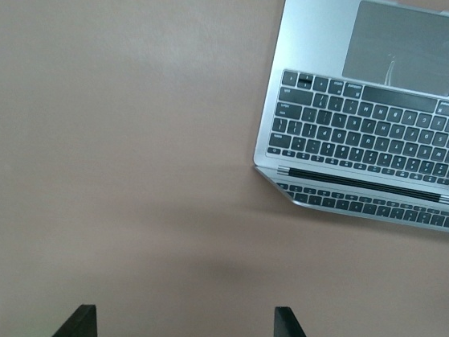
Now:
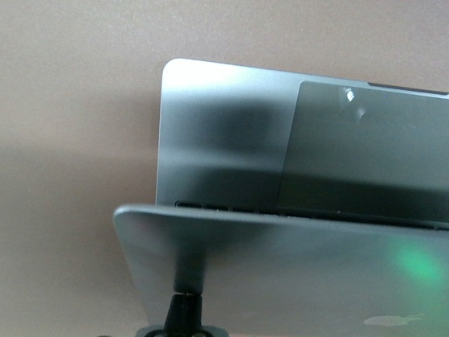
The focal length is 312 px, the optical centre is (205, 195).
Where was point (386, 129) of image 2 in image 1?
[407, 31]
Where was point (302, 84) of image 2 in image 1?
[361, 2]
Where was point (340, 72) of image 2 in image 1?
out of view
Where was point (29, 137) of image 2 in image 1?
[205, 24]
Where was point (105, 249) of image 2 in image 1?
[232, 104]
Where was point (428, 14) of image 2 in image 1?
out of view
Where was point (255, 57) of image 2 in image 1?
out of view
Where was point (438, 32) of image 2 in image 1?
out of view
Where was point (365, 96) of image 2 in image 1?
[395, 11]
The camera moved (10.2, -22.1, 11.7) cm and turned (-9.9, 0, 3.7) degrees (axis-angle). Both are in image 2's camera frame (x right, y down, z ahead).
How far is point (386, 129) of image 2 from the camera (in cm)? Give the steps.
Match in image 1: (407, 31)
Lens distortion: small
With the camera's turn undone = (407, 31) rotated by (9.9, 0, -3.7) degrees = (417, -61)
Parallax in y = -61 - 129 = -190 px
Pixels from centre = -61 - 195 = -256 px
Depth = (focal length × move down - pixels from centre × move ahead) / parallax = (312 × (-22.1) - (-256) × 11.7) / (-190) = (-6895.2 - (-2995.2)) / (-190) = -3900 / (-190) = 20.5 cm
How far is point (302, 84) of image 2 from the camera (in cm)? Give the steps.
Match in image 1: (361, 2)
Lens distortion: small
With the camera's turn undone = (361, 2) rotated by (9.9, 0, -3.7) degrees = (367, -94)
Parallax in y = -94 - 84 = -178 px
Pixels from centre = -94 - 195 = -289 px
Depth = (focal length × move down - pixels from centre × move ahead) / parallax = (312 × (-22.1) - (-289) × 11.7) / (-178) = (-6895.2 - (-3381.3)) / (-178) = -3513.9 / (-178) = 19.7 cm
